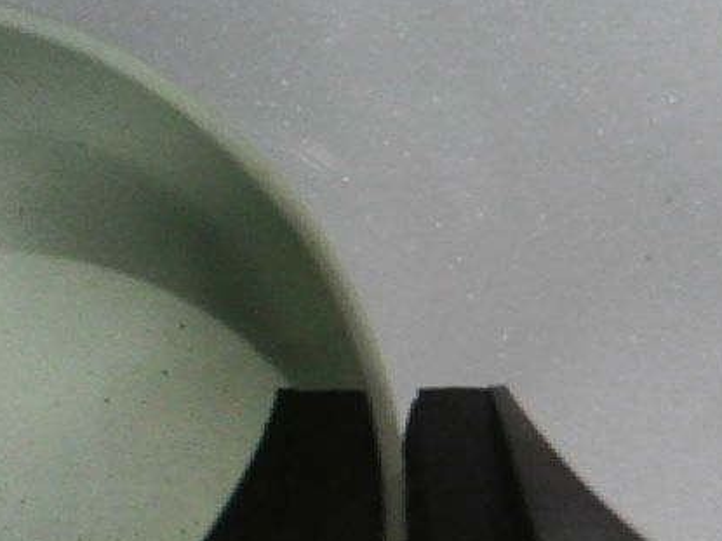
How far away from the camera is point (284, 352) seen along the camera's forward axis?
0.527 feet

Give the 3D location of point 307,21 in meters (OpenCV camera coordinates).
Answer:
(-0.011, -0.051, 0.174)

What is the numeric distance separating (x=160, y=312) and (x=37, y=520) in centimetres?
4.4

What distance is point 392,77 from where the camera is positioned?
0.566 feet

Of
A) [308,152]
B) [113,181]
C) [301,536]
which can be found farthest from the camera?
[308,152]

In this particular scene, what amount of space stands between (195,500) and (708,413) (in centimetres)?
10.0

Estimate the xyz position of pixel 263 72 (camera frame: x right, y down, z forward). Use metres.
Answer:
(-0.020, -0.041, 0.175)

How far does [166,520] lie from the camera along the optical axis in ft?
0.53

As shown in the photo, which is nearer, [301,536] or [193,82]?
[301,536]

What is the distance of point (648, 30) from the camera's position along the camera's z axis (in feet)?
0.55

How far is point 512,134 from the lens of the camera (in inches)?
6.73

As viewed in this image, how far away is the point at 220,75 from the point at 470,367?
79 mm

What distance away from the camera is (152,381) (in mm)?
163

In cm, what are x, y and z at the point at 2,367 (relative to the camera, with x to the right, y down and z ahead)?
(-6.7, 1.8, 16.3)

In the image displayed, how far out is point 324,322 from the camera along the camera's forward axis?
0.16m

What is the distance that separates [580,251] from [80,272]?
0.318 feet

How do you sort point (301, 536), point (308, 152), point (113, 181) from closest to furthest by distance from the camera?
point (301, 536)
point (113, 181)
point (308, 152)

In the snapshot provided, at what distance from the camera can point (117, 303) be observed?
163 mm

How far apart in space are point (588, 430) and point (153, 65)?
0.12 metres

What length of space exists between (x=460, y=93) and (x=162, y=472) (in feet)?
0.31

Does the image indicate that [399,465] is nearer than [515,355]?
Yes

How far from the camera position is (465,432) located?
0.337ft
